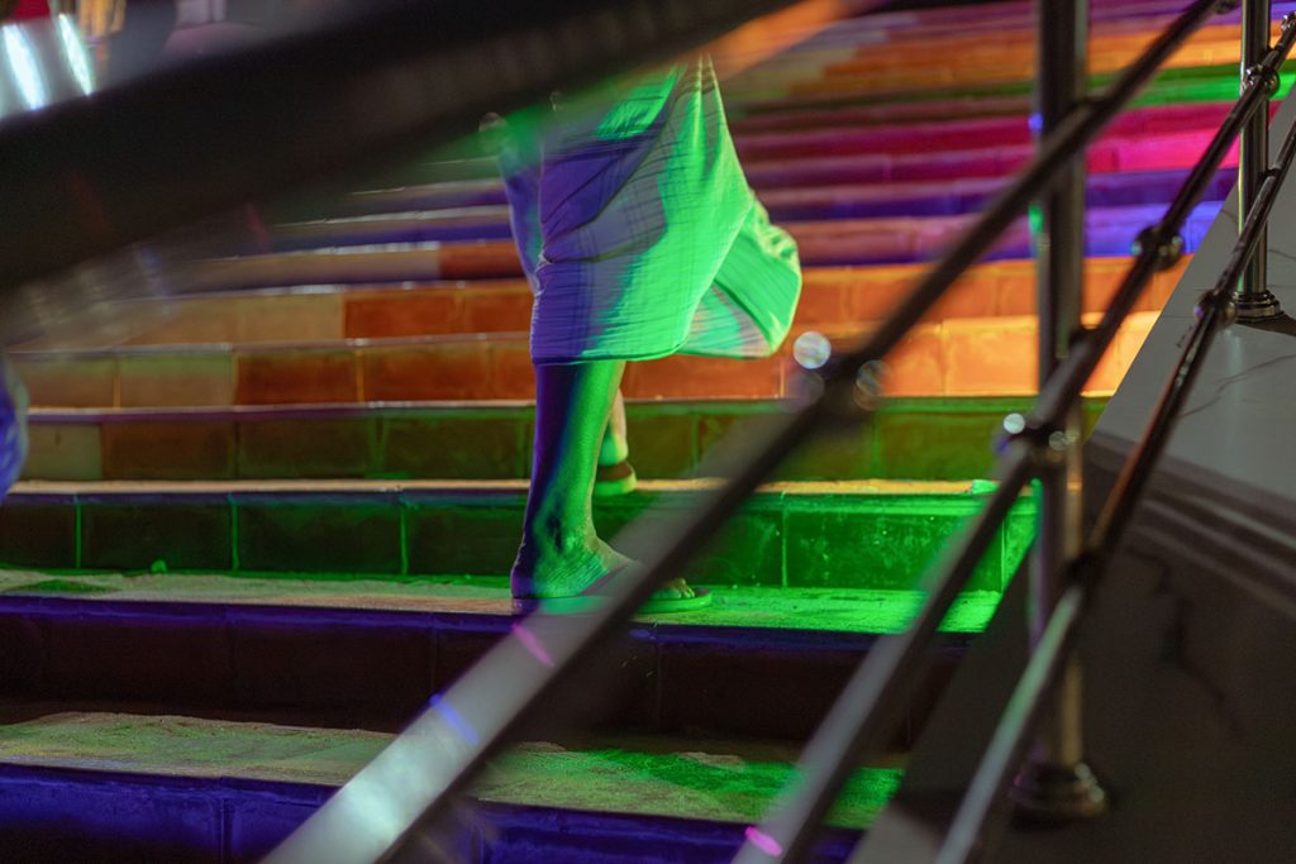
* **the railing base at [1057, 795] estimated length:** 0.09 m
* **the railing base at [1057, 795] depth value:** 2.00 m
